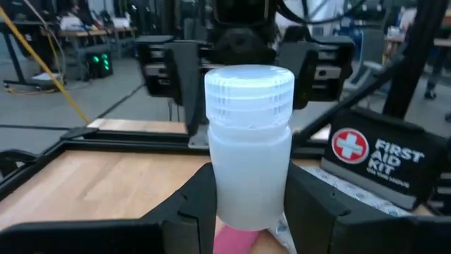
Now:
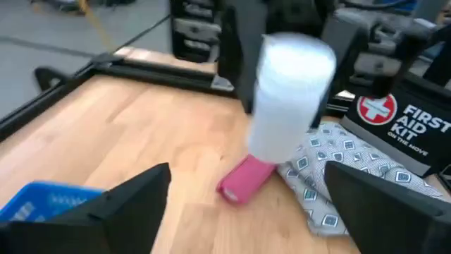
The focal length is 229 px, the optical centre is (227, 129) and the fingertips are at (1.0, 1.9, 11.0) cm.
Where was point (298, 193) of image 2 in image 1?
[290, 249]
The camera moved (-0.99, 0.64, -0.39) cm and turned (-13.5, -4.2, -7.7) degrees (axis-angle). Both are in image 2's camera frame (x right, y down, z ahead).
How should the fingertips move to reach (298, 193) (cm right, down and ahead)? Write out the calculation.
In image 1: (290, 249)
Lens distortion: small
Corrected for the turn = (290, 249) rotated by (13.5, 4.2, 7.7) degrees = (290, 196)
Parallax in x = 290 − 298 = -8 px, too small to triangulate
Estimated depth ≈ 31.5 cm
Right of the camera = (x − centre x) × depth / focal length = (298 − 227) × 31.5 / 229 = 9.8 cm
Down from the camera = (y − centre y) × depth / focal length = (193 − 129) × 31.5 / 229 = 8.8 cm
From the fingertips = (right, down, depth) − fingertips = (9.8, 8.8, 31.5) − (1.0, 1.9, 11.0) = (8.8, 6.9, 20.5) cm
Between the fingers? no
